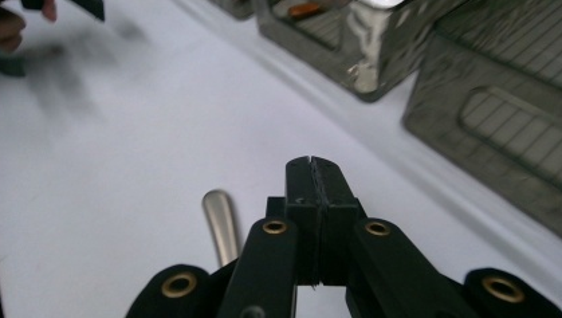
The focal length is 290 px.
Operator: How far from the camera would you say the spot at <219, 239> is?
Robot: 17.7 cm
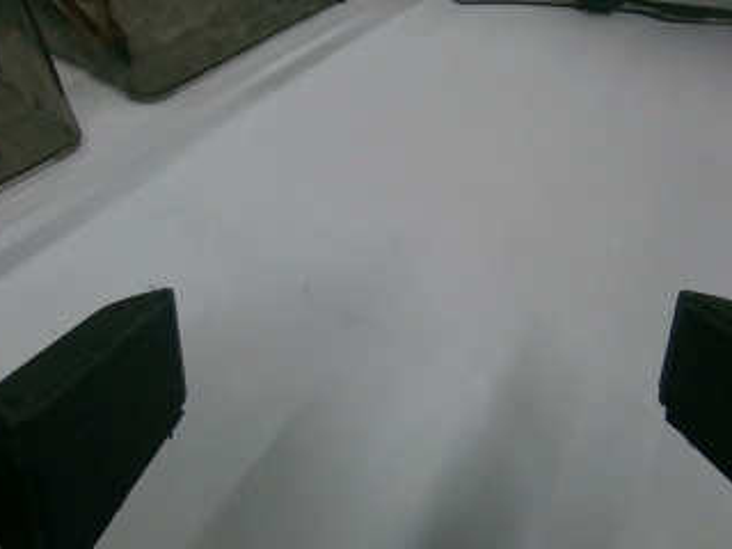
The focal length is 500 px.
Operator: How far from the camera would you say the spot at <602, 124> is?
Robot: 22.5 cm
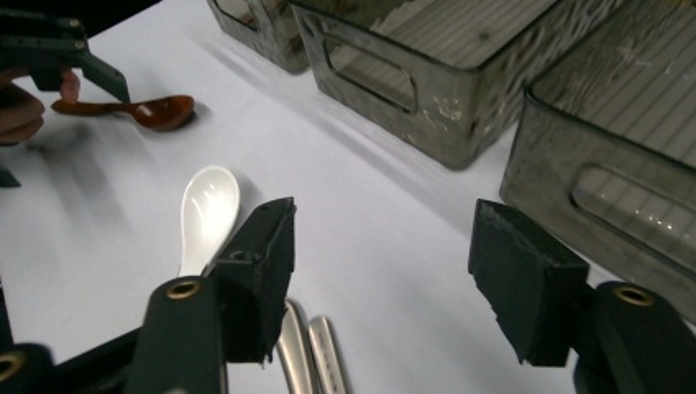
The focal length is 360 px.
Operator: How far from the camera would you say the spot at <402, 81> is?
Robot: 28.1 cm
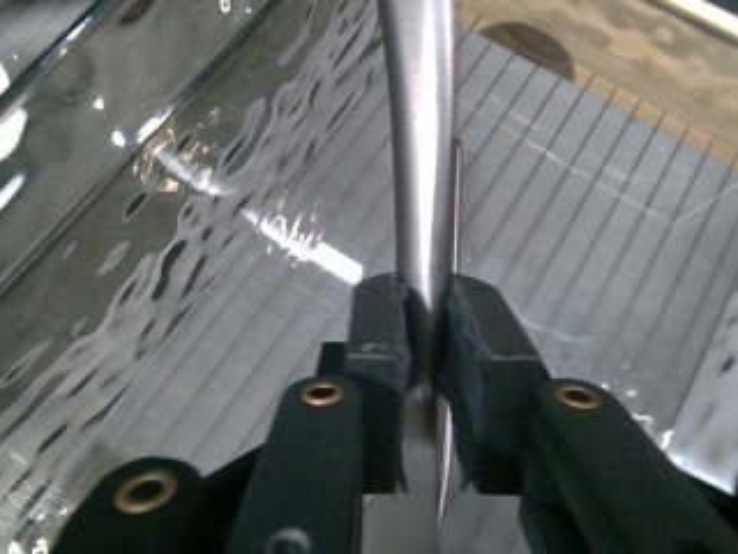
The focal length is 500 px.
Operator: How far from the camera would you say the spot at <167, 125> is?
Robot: 10.3 cm
